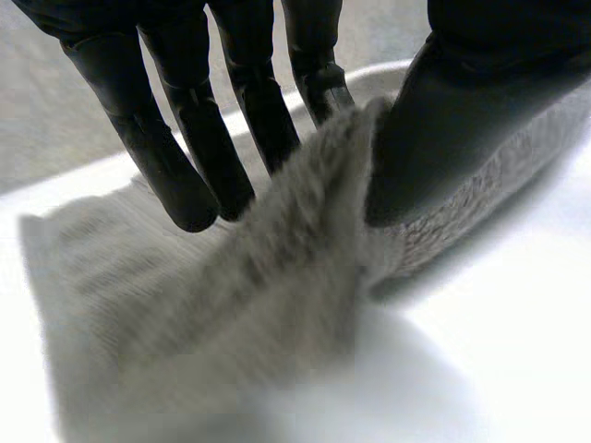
**Question:** Is point x=382, y=44 more distant from the camera than 190 centimetres? Write 1 for yes and 0 for no.
**Answer:** 0

**Question:** Camera distance of point x=40, y=127 (cm)? Roughly is fine.
**Answer:** 55 centimetres

**Question:** depth of point x=222, y=84
[cm] Roughly is fine.
**Answer:** 73 centimetres

